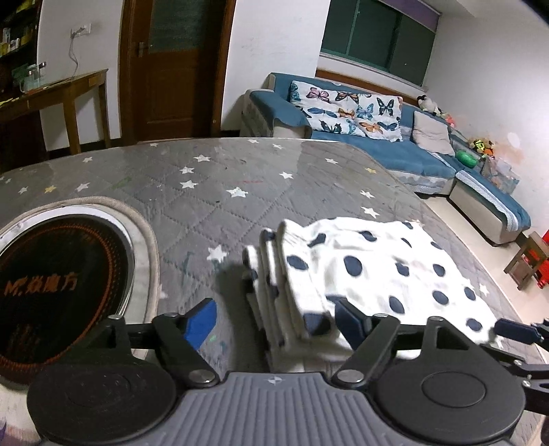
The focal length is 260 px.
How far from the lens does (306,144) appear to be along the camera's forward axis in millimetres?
532

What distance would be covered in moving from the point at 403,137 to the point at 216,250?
8.655ft

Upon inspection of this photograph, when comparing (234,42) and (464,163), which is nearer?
(234,42)

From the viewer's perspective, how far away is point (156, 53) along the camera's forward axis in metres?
1.472

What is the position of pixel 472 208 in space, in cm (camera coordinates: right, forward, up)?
(177.9, 179.2, 32.3)

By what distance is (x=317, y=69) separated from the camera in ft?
6.413

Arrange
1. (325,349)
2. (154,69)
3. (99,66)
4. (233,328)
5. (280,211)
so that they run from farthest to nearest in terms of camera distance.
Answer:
1. (154,69)
2. (99,66)
3. (280,211)
4. (233,328)
5. (325,349)

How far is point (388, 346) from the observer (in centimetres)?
7.3

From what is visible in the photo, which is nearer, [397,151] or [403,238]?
[403,238]

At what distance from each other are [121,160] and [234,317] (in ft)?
1.192

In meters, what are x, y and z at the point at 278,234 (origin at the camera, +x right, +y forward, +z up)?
(0.003, 0.213, 0.007)

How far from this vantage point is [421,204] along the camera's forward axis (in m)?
0.413

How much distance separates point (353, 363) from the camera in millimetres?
64

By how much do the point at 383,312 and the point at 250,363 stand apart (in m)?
0.109

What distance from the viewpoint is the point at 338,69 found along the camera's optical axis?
2.058 meters

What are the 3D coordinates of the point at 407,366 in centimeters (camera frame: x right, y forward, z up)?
(3.7, 6.0, -3.5)

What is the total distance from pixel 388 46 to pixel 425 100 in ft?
2.797

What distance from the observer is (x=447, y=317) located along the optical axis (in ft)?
0.620

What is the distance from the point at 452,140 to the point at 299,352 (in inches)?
126.73

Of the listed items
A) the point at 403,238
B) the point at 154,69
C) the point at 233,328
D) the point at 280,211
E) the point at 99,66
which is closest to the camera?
the point at 233,328

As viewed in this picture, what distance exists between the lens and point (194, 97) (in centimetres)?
184.7

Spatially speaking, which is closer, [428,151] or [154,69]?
[154,69]

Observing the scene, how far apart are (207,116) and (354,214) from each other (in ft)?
6.893
